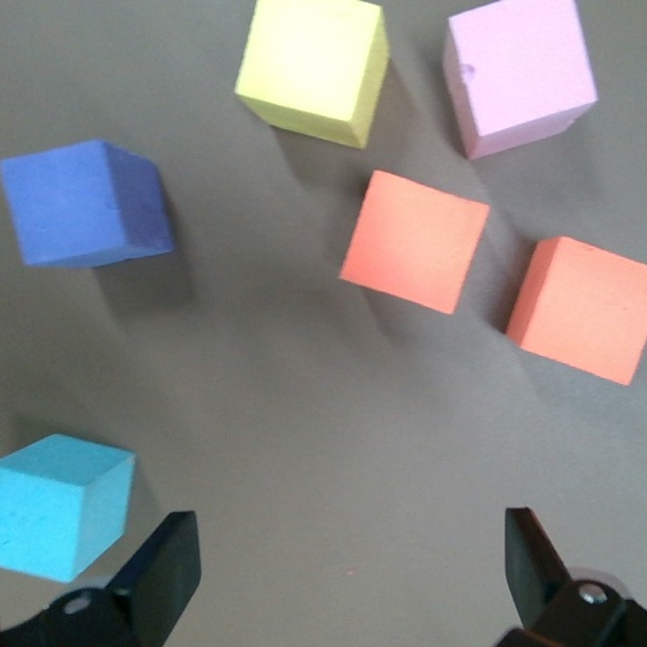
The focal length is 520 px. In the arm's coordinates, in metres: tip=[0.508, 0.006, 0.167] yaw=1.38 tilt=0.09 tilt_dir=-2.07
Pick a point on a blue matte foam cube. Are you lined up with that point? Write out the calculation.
Blue matte foam cube: at (55, 498)
Spot straight below the gripper: (390, 393)
Error right in the picture ≈ -0.189 m
Error up in the picture ≈ -0.049 m
Picture right, in the arm's axes = (cos(yaw), sin(yaw)) = (cos(1.38), sin(1.38)) = (0.190, 0.982)
Picture up, in the arm's axes = (-sin(yaw), cos(yaw)) = (-0.982, 0.190)
Move = error right × picture right + error up × picture up = -0.189 × (0.190, 0.982) + (-0.049) × (-0.982, 0.190) = (0.012, -0.195) m
New position = tip + move = (0.508, 0.006) + (0.012, -0.195) = (0.520, -0.189) m
Length of the move = √(0.012² + (-0.195)²) = 0.195 m
Lined up (within 0.02 m)? 0.195 ≥ 0.02, so no
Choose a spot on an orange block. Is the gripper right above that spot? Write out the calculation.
Orange block: at (589, 302)
Spot straight below the gripper: (390, 393)
Error right in the picture ≈ 0.107 m
Error up in the picture ≈ 0.060 m
Picture right, in the arm's axes = (cos(yaw), sin(yaw)) = (cos(1.38), sin(1.38)) = (0.190, 0.982)
Picture up, in the arm's axes = (-sin(yaw), cos(yaw)) = (-0.982, 0.190)
Move = error right × picture right + error up × picture up = 0.107 × (0.190, 0.982) + 0.060 × (-0.982, 0.190) = (-0.039, 0.116) m
New position = tip + move = (0.508, 0.006) + (-0.039, 0.116) = (0.469, 0.122) m
Length of the move = √((-0.039)² + 0.116²) = 0.122 m
Lined up (within 0.02 m)? 0.122 ≥ 0.02, so no
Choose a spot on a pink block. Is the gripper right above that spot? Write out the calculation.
Pink block: at (516, 66)
Spot straight below the gripper: (390, 393)
Error right in the picture ≈ 0.070 m
Error up in the picture ≈ 0.177 m
Picture right, in the arm's axes = (cos(yaw), sin(yaw)) = (cos(1.38), sin(1.38)) = (0.190, 0.982)
Picture up, in the arm's axes = (-sin(yaw), cos(yaw)) = (-0.982, 0.190)
Move = error right × picture right + error up × picture up = 0.070 × (0.190, 0.982) + 0.177 × (-0.982, 0.190) = (-0.161, 0.102) m
New position = tip + move = (0.508, 0.006) + (-0.161, 0.102) = (0.347, 0.108) m
Length of the move = √((-0.161)² + 0.102²) = 0.191 m
Lined up (within 0.02 m)? 0.191 ≥ 0.02, so no
